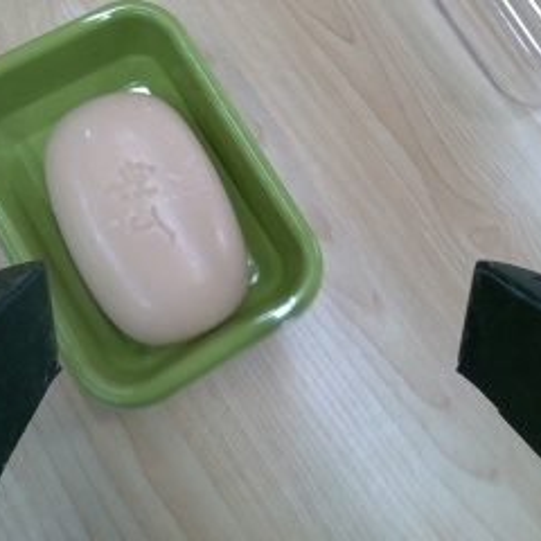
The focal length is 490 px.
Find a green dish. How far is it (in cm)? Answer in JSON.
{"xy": [125, 50], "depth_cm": 18.3}
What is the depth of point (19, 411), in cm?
8.1
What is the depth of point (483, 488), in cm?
19.2
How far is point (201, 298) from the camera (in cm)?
16.1
